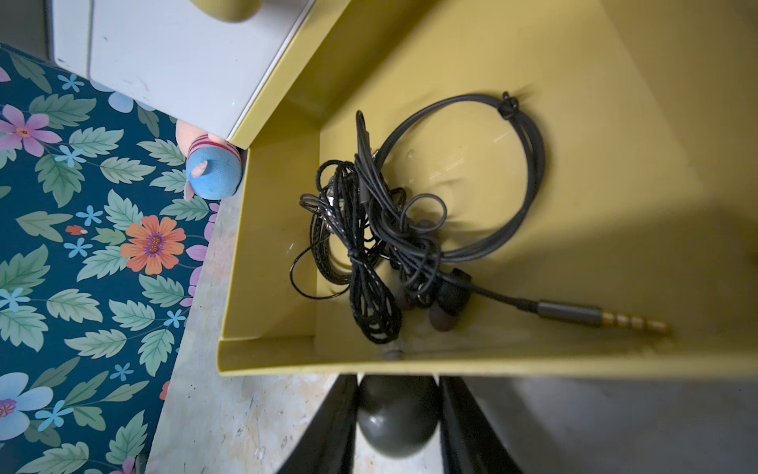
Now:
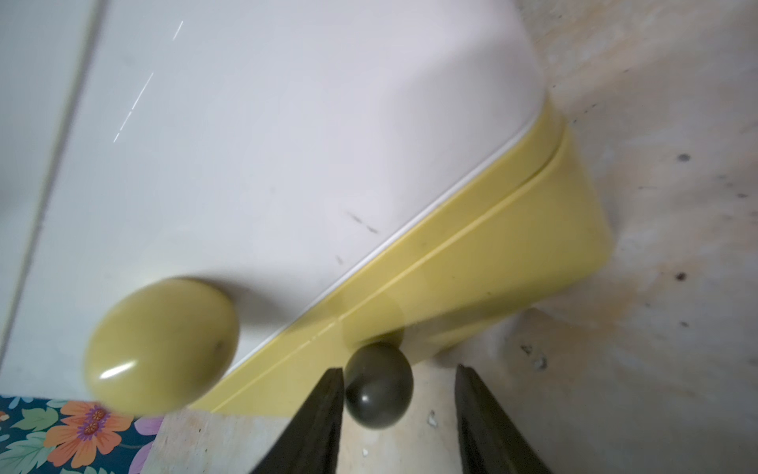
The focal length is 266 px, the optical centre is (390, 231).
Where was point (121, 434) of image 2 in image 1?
[177, 256]
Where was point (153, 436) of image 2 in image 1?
[204, 263]
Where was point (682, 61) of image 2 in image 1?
out of view
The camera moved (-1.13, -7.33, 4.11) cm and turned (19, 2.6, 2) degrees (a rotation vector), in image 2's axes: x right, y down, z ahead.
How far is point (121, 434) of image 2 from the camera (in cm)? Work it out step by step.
In image 1: (177, 256)
Lens distortion: small, but non-square pixels can throw off triangulation
Depth by eye ≈ 44.5 cm
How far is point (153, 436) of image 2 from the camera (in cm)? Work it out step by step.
In image 1: (204, 263)
Lens distortion: small, but non-square pixels can throw off triangulation
Depth by eye ≈ 46.9 cm
